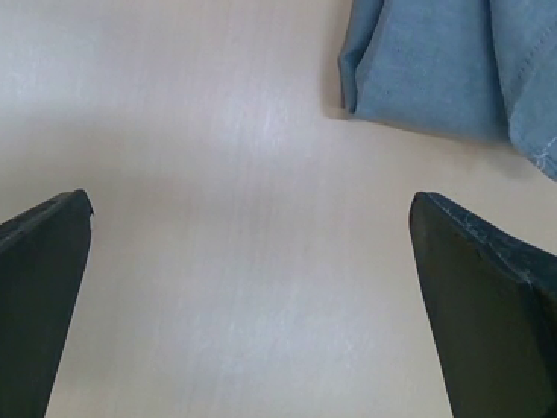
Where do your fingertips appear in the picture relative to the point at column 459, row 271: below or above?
above

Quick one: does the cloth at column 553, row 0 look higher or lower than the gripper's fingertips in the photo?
higher

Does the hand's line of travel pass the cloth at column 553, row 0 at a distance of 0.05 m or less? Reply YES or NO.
NO

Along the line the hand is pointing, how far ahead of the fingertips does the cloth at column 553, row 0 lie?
0.108 m

